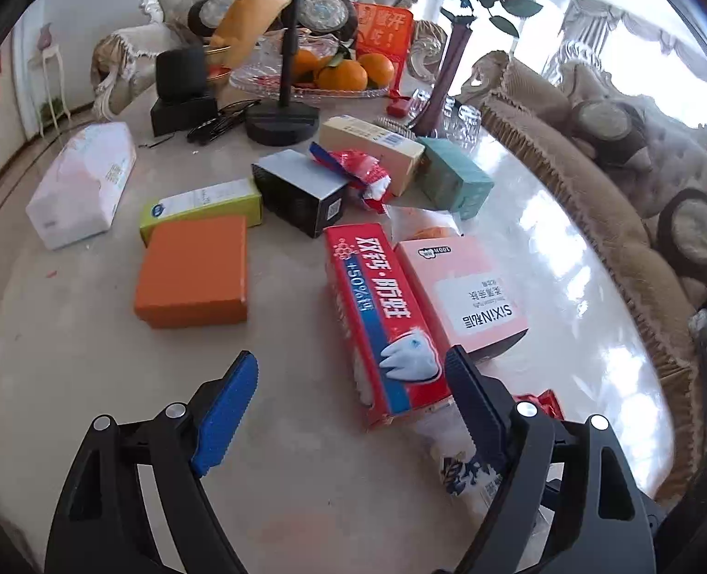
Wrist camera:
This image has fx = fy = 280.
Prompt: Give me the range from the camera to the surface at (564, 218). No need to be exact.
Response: approximately 34 cm

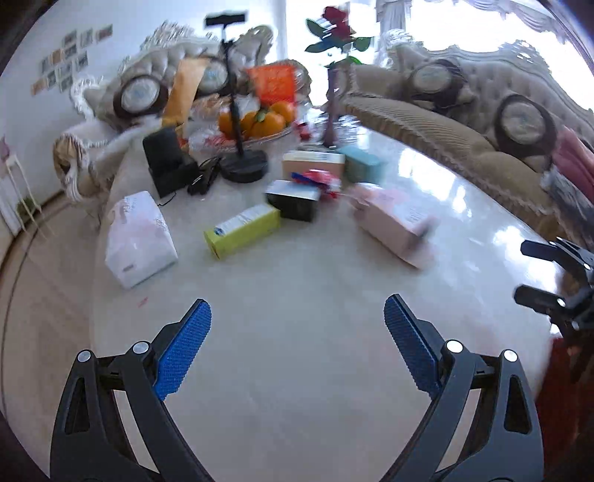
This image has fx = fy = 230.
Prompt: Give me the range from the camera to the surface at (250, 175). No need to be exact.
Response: approximately 40 cm

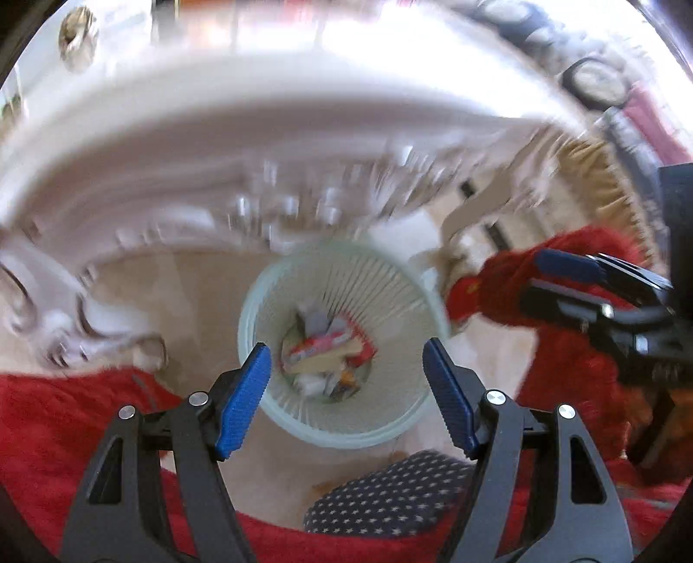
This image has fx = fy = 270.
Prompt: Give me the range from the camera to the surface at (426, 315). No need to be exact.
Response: approximately 34 cm

